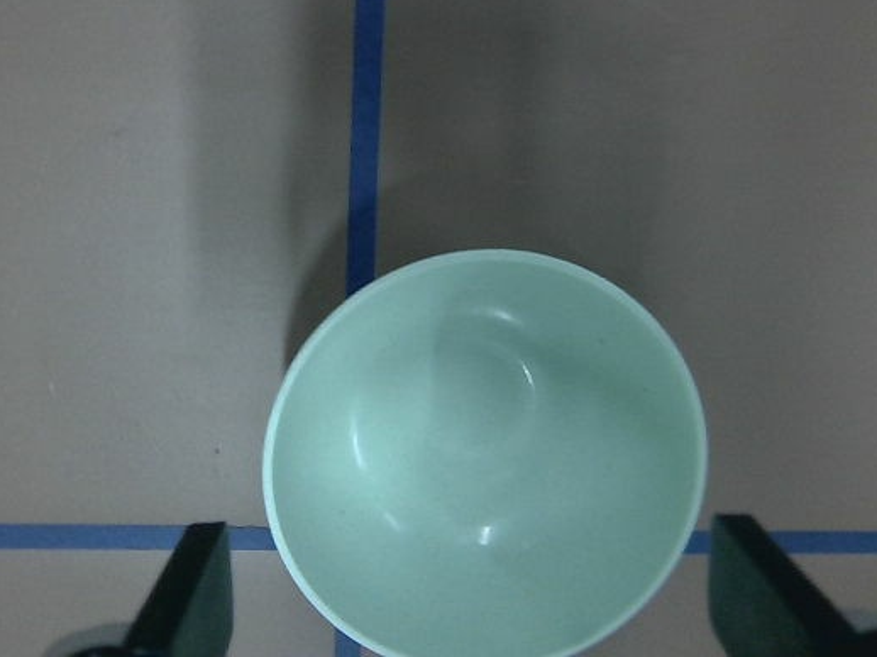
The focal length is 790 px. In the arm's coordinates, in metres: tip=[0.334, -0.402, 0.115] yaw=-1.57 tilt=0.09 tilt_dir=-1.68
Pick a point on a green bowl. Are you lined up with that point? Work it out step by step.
Green bowl: pixel (485, 446)
Where the gripper would land: (412, 374)
Offset right in the picture ~ 0.025 m
Offset up in the picture ~ -0.029 m
Picture right, in the arm's axes = (cos(yaw), sin(yaw)) = (cos(-1.57), sin(-1.57)) = (0.001, -1.000)
Picture up, in the arm's axes = (-sin(yaw), cos(yaw)) = (1.000, 0.001)
Move = offset right * picture right + offset up * picture up = 0.025 * (0.001, -1.000) + (-0.029) * (1.000, 0.001) = (-0.029, -0.025) m
New position = tip + move = (0.334, -0.402) + (-0.029, -0.025) = (0.305, -0.427) m
Length of the move = sqrt((-0.029)**2 + (-0.025)**2) = 0.038 m
Lined up (within 0.02 m)? 0.038 >= 0.02, so no
